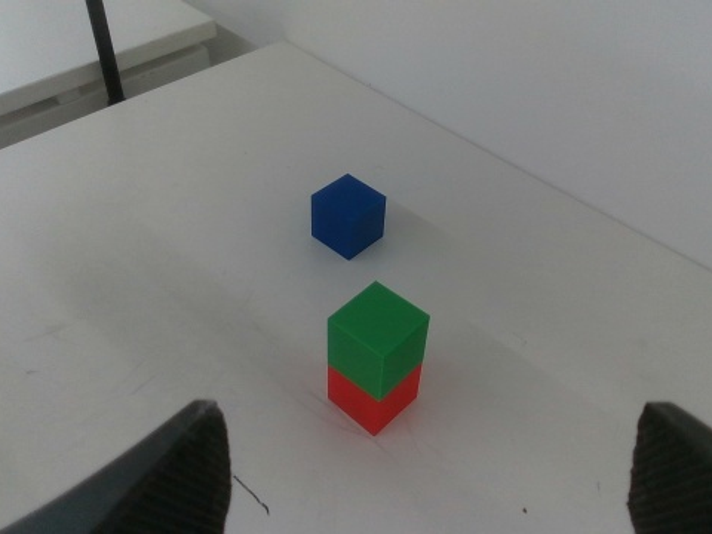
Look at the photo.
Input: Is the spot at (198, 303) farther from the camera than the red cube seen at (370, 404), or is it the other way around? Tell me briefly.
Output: That's the spot at (198, 303).
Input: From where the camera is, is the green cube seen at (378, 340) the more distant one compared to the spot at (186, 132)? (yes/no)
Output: No.
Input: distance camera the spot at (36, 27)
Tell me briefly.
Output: The spot at (36, 27) sits about 91.3 cm away.
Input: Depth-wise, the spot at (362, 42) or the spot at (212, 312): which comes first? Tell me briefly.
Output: The spot at (212, 312) is closer to the camera.
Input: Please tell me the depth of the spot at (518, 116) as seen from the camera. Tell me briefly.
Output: I'd say 72.4 cm.
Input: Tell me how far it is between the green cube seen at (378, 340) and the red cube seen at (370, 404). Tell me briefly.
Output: Somewhere around 6.4 cm.
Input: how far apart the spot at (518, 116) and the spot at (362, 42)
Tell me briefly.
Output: Best guess: 23.2 cm.
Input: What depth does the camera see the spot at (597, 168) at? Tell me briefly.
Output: Somewhere near 68.6 cm.
